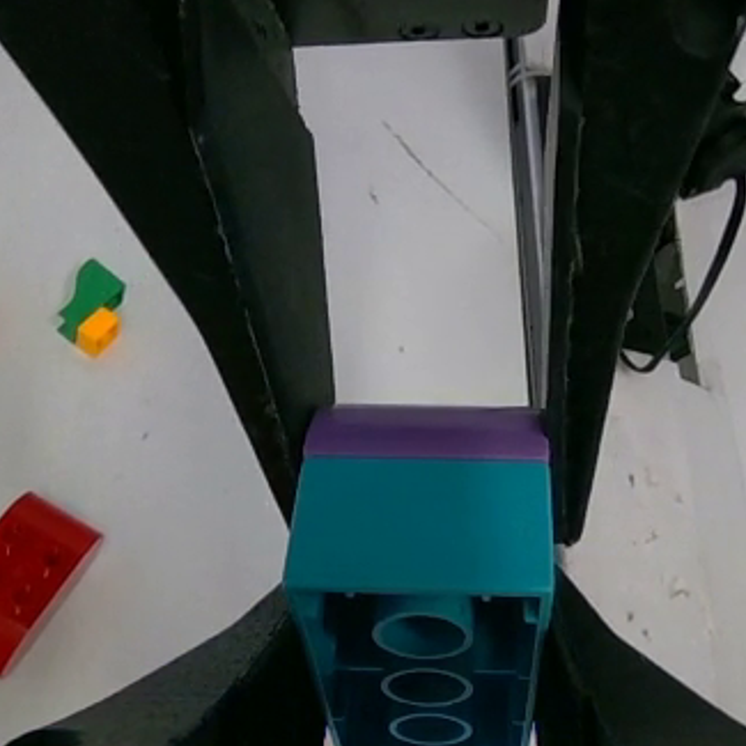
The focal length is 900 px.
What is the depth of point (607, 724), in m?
0.082
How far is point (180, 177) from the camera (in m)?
0.092
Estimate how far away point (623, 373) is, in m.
0.527
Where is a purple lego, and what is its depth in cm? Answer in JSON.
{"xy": [345, 430], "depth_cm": 11.5}
